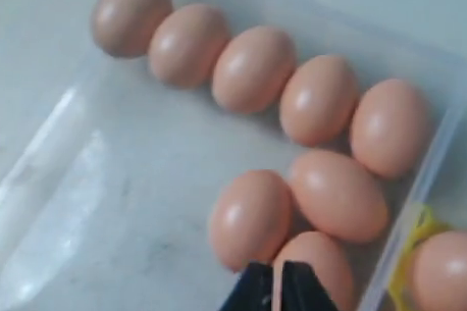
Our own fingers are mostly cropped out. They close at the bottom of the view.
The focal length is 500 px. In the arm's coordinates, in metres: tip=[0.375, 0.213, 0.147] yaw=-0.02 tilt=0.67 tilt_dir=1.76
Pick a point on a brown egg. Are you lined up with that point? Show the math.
Brown egg: pixel (126, 14)
Spot straight below the gripper: (322, 310)
Error right in the image ≈ -0.109 m
Error up in the image ≈ 0.165 m
Image right, in the arm's axes = (cos(yaw), sin(yaw)) = (cos(-0.02), sin(-0.02)) = (1.000, -0.020)
Image up, in the arm's axes = (-sin(yaw), cos(yaw)) = (0.020, 1.000)
Move = error right × image right + error up × image up = -0.109 × (1.000, -0.020) + 0.165 × (0.020, 1.000) = (-0.106, 0.167) m
Target = tip + move = (0.375, 0.213) + (-0.106, 0.167) = (0.269, 0.380) m
Distance to move = √((-0.106)² + 0.167²) = 0.198 m
Lined up (within 0.02 m)? 0.198 ≥ 0.02, so no
